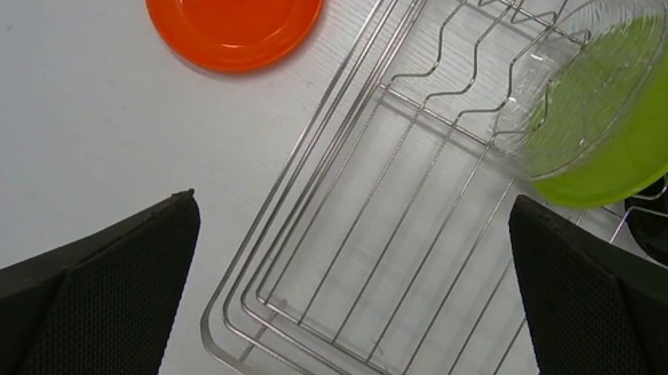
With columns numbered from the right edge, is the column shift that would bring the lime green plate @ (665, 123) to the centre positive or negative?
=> Positive
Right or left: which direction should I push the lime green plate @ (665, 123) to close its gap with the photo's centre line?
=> Left
